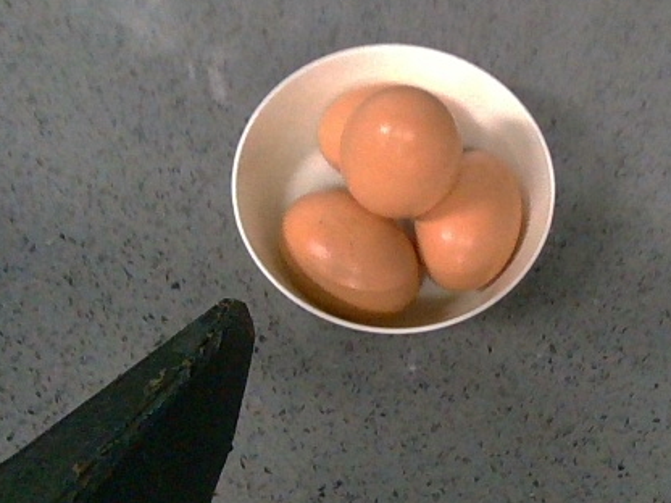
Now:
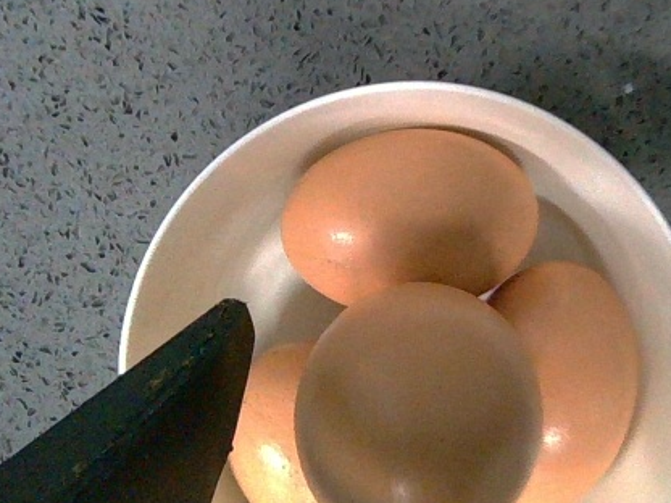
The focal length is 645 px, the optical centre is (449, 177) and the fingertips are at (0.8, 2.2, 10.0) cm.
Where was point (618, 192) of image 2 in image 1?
[507, 108]
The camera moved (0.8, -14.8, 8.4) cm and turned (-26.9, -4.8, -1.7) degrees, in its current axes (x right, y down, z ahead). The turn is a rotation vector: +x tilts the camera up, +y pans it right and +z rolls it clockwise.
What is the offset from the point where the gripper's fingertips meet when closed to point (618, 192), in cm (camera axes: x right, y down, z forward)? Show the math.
Same point in image 1: (507, 108)
Lens distortion: small
Corrected for the turn = (507, 108) rotated by (26.9, 4.8, 1.7) degrees = (587, -242)
Parallax in y = -242 - 192 = -434 px
Pixels from centre = -242 - 177 = -419 px
Depth = (focal length * move down - pixels from centre * move ahead) / parallax = (645 * (-14.8) - (-419) * 8.4) / (-434) = (-9546 - (-3519.6)) / (-434) = -6026.4 / (-434) = 13.9 cm
Right of the camera = (x - centre x) * depth / focal length = (618 - 449) * 13.9 / 645 = 3.6 cm
Down from the camera = (y - centre y) * depth / focal length = (192 - 177) * 13.9 / 645 = 0.3 cm
From the fingertips = (right, down, depth) - fingertips = (3.6, 0.3, 13.9) - (0.8, 2.2, 10.0) = (2.8, -1.9, 3.9) cm
If I closed now, would that point be between the fingertips? no
